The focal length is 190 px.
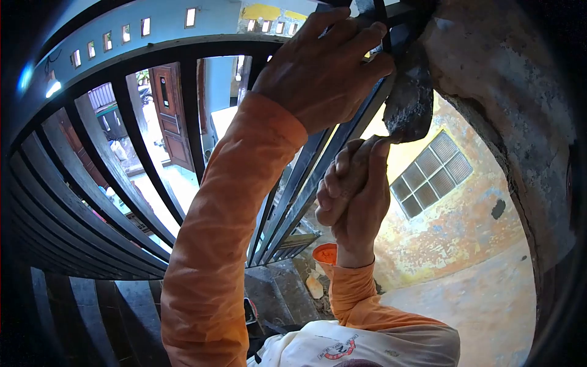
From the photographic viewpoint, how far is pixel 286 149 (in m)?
0.172

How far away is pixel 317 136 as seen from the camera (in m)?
0.309

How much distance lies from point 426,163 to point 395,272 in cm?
118.2

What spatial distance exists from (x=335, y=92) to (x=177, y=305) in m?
0.252

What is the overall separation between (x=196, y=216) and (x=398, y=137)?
0.842ft

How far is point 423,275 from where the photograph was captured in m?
1.329

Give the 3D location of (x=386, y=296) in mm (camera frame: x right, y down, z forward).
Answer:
(1013, 1206, 1653)

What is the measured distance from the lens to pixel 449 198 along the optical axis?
1032 mm

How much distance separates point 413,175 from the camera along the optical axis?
1.332 metres

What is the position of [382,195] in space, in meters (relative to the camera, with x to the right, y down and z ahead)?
(0.104, 0.009, 0.207)

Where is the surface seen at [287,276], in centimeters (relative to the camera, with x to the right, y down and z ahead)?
(-7.2, 80.4, 157.8)

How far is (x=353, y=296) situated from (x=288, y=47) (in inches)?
15.35

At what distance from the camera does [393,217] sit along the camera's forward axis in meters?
1.590

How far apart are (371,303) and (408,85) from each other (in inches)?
14.74

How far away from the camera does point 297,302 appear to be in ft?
4.788

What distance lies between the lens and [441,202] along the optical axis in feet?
3.620

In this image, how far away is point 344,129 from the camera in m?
0.334
